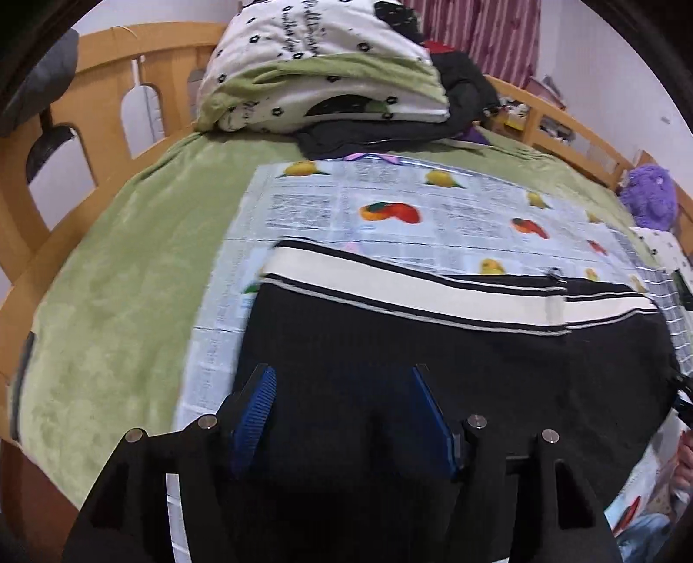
- Give the depth of the fruit-printed sheet located at [390, 195] relative to the camera. In cm, please. Tell me briefly.
- About 38.1 cm.
- how far away is the green bed located at [128, 260] from the camera in this shot
In cm, please. Tell me briefly.
- 26.1 cm from the camera.
- depth of point [251, 415]
In cm, please. Tell me briefly.
- Looks like 7.9 cm.
- Work out how far the fruit-printed sheet located at [390, 195] is from the green bed located at [128, 260]. In cm, please. Tell me briefly.
- Approximately 37.8 cm.
- Depth-wise, which is further back, point [202, 173] or point [453, 330]? Tell me briefly.
- Point [202, 173] is more distant.
- How far into the scene is point [558, 353], counting from the camera (cm)? Tell me briefly.
- The camera is 17.0 cm from point [558, 353].
